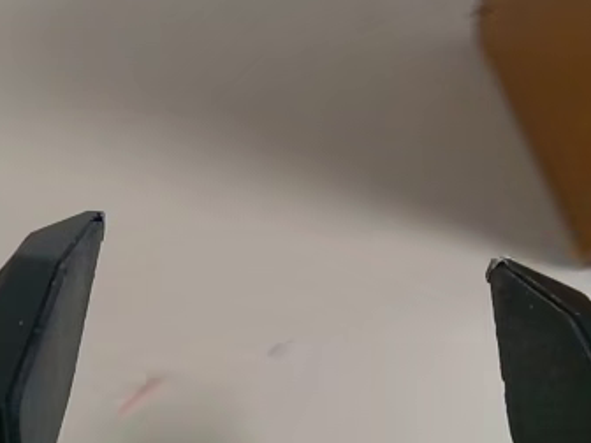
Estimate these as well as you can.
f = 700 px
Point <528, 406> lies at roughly 10 centimeters from the camera.
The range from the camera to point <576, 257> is 20 centimeters.
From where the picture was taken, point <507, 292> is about 11 centimeters away.
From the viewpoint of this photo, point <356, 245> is 20 centimeters away.
